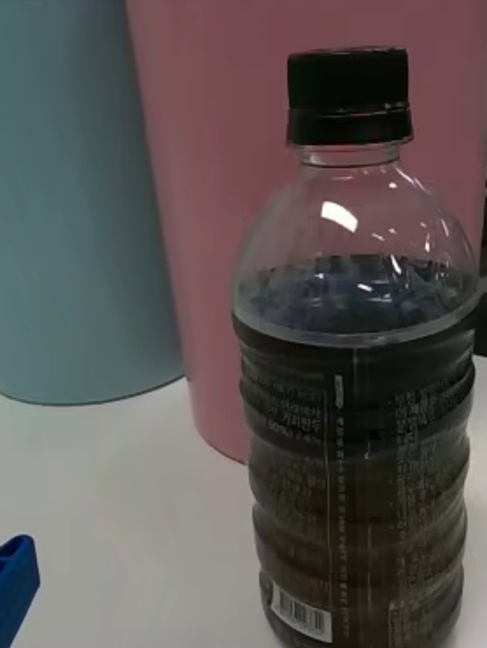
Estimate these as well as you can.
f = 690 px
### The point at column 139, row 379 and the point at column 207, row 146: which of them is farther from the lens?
The point at column 139, row 379.

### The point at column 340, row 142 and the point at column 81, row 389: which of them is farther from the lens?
The point at column 81, row 389.

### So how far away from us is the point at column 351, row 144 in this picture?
0.165 m.

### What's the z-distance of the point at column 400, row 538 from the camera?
0.185 m.

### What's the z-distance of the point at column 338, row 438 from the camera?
0.173 m.

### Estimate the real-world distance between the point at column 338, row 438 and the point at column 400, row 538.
0.037 m.

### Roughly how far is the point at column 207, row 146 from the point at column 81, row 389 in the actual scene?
0.181 m.

